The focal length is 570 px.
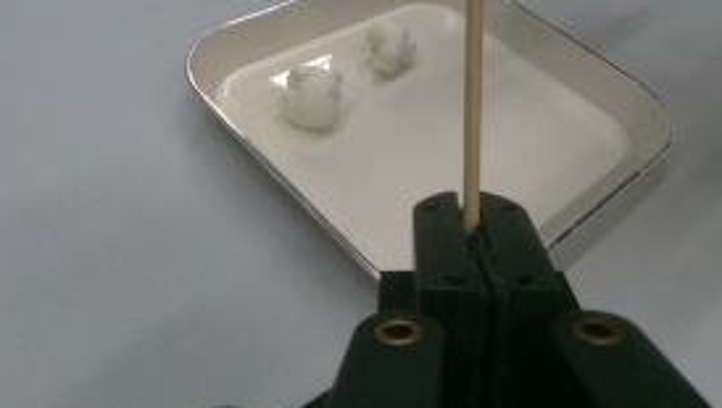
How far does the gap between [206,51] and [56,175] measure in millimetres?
70

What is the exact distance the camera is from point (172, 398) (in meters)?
0.15

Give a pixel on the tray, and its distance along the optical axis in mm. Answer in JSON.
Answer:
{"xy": [204, 69], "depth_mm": 222}

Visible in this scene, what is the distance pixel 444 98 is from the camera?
0.24 m

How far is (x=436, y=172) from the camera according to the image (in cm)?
21.2

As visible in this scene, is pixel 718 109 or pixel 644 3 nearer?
pixel 718 109

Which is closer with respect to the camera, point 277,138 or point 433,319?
point 433,319

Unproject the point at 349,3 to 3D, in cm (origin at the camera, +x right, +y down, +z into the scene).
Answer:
(-0.5, -9.0, 26.0)

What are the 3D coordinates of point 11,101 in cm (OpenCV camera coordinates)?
(-12.8, -3.8, 22.0)

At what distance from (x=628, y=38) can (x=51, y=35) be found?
0.27 m

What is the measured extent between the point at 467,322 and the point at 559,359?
15mm

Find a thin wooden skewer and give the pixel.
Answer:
(472,64)

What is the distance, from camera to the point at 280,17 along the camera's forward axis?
24.2 cm

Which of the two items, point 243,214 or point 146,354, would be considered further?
point 243,214

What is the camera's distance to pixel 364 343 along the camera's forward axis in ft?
0.23

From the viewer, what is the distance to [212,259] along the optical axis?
18.2cm

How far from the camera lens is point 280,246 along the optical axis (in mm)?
188

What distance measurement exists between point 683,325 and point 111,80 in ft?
0.75

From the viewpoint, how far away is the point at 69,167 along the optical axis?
0.20 metres
